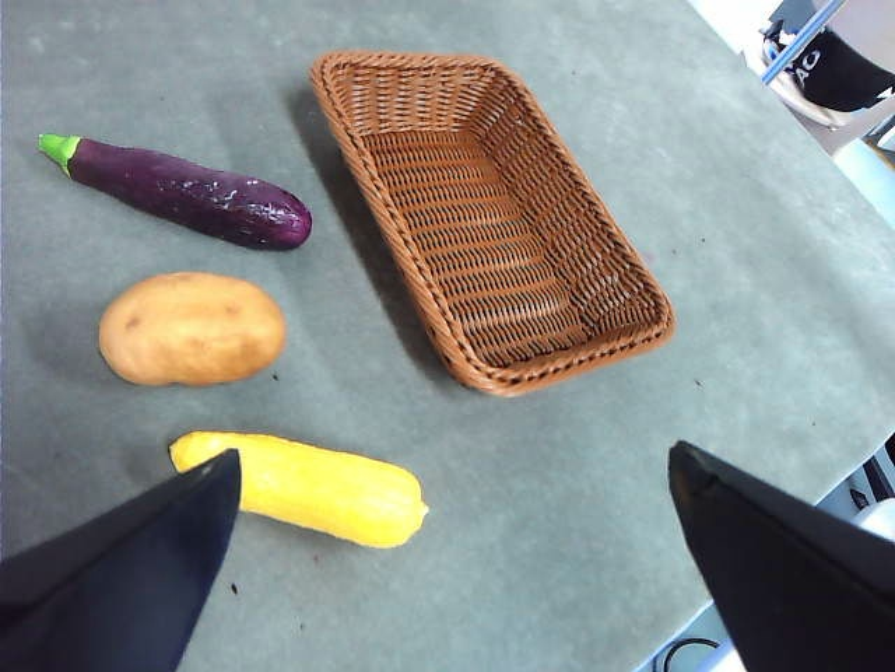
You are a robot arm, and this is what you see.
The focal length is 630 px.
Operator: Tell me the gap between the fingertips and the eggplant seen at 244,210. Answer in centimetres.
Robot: The eggplant seen at 244,210 is 32 cm away.
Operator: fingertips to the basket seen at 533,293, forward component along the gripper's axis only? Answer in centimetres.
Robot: Looks like 37 cm.
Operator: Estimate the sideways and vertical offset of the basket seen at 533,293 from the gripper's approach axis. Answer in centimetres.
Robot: Move 6 cm to the right and 7 cm down.
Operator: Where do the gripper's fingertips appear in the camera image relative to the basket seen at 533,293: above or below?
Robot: The gripper's fingertips appear below the basket seen at 533,293 in the camera image.
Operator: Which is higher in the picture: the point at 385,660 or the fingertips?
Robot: The fingertips are higher in the picture.
